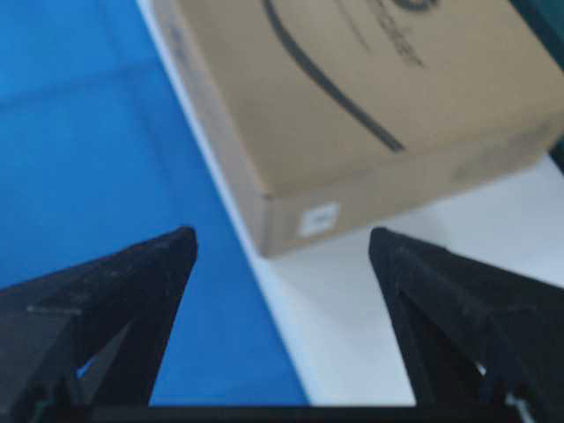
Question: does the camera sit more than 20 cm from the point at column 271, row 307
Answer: Yes

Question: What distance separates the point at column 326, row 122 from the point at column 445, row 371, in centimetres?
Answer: 21.9 cm

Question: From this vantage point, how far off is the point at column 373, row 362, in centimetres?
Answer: 34.7 cm

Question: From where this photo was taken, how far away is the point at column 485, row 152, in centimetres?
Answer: 36.0 cm

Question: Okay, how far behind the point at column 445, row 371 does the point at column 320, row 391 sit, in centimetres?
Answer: 21.7 cm

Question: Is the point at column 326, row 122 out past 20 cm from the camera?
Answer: Yes

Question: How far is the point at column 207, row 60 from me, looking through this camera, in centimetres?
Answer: 33.7 cm

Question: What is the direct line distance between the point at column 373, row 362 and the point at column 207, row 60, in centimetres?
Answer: 20.6 cm

